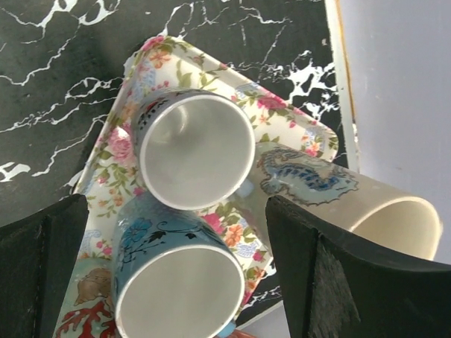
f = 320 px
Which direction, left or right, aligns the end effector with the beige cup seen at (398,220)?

Right

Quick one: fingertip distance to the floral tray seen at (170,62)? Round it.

5in

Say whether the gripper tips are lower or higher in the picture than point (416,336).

Higher

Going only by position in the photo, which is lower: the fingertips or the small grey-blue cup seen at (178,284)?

The small grey-blue cup seen at (178,284)

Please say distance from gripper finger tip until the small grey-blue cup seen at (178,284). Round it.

4in

